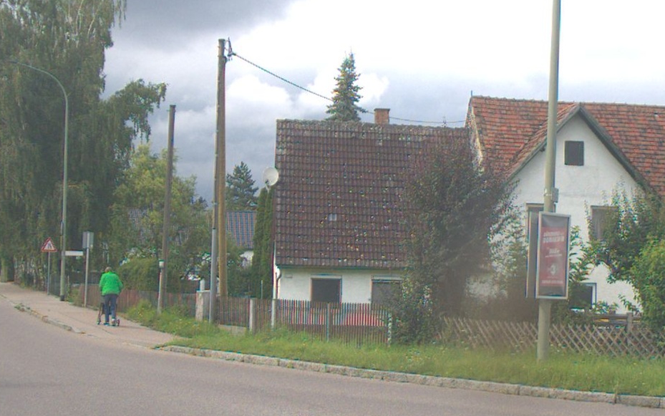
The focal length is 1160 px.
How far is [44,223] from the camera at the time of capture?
66.2 meters

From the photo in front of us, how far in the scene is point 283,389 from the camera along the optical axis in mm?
15411

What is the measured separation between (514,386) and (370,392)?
207cm

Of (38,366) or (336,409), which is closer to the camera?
(336,409)

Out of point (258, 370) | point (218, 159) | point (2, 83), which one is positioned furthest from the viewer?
point (2, 83)

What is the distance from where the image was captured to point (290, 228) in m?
39.9

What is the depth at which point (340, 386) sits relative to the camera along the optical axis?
620 inches

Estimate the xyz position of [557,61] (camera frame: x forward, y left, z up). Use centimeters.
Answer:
(1754, -342, 212)

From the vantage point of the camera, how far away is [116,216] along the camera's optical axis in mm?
66681

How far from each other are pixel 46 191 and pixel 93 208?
369 cm

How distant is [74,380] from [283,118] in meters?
27.7

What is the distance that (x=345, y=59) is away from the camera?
202 ft

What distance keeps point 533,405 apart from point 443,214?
1150 cm

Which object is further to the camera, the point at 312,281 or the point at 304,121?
the point at 304,121

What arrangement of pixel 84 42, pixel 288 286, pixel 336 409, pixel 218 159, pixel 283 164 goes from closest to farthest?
pixel 336 409 < pixel 218 159 < pixel 288 286 < pixel 283 164 < pixel 84 42

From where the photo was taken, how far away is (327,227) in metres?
40.1

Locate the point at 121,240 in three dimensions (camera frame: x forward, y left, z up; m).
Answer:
(67.11, 12.17, -1.84)

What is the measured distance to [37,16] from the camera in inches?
2780

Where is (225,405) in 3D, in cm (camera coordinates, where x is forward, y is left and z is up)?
(1350, 125, -221)

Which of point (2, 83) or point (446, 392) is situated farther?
point (2, 83)

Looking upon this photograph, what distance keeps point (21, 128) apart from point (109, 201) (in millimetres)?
8145

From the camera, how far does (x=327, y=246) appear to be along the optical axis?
3957cm

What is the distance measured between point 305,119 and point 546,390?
29.2m
